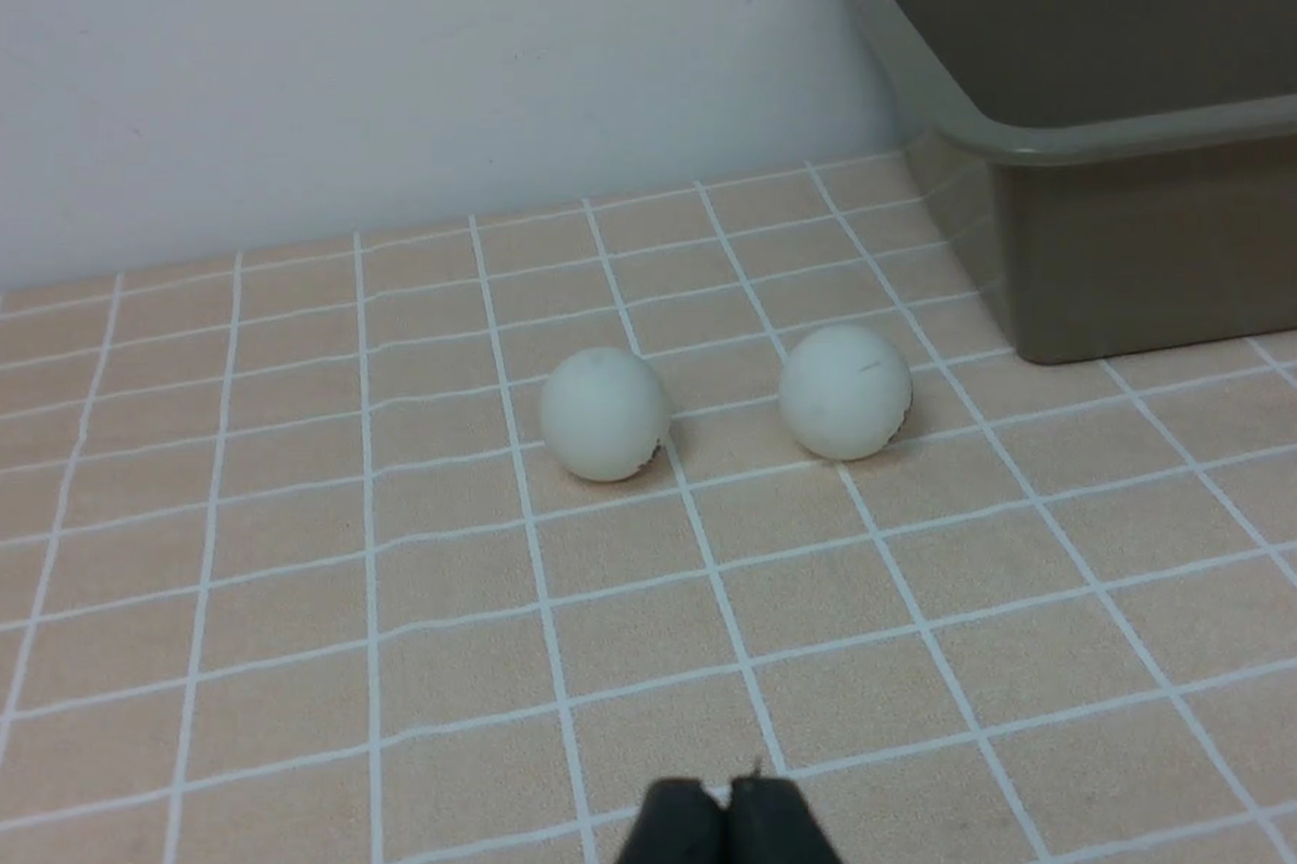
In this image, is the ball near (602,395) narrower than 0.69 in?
No

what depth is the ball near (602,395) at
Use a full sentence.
The ball near (602,395) lies at roughly 377 mm from the camera.

